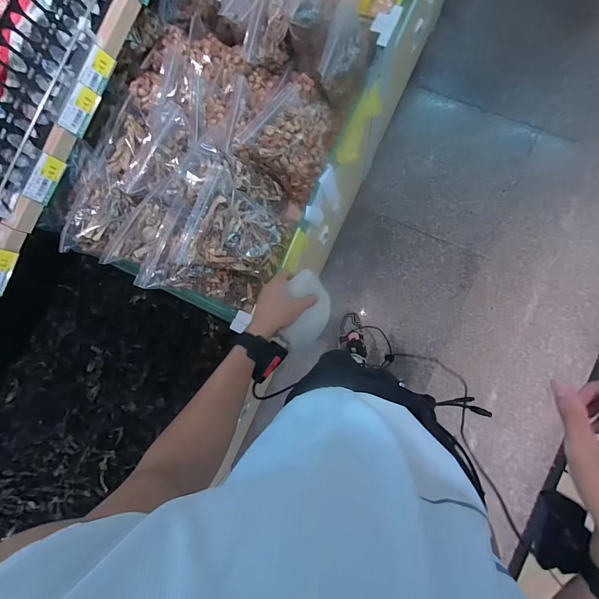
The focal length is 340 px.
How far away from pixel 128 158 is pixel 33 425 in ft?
1.89

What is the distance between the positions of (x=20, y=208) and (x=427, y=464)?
0.72 metres

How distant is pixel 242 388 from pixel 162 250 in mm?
339

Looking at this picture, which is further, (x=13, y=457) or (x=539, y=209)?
(x=539, y=209)

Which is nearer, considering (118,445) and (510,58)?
(118,445)

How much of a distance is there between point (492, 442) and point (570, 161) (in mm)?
1225

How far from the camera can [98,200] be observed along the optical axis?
0.65m

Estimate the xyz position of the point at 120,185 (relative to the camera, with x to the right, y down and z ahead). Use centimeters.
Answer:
(-34.4, -22.2, 65.4)

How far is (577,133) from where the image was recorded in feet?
4.77

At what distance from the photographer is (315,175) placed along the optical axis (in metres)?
0.74

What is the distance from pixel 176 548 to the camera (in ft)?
0.62

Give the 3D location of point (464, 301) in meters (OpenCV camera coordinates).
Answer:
(0.694, 0.005, 1.452)

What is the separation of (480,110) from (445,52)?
0.29 metres

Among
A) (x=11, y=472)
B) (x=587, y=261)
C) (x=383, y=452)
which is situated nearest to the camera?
(x=383, y=452)

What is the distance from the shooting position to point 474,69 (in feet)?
4.80

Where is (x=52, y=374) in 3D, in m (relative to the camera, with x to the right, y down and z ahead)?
(-0.527, 0.159, 0.745)

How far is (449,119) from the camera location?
57.63 inches

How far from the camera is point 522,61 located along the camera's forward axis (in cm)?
143.3

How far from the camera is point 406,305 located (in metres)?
1.48

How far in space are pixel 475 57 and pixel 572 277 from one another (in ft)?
3.35

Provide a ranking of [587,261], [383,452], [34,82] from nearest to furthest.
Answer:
1. [383,452]
2. [34,82]
3. [587,261]

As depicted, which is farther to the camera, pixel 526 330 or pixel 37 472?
pixel 526 330

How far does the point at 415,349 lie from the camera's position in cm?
147.3
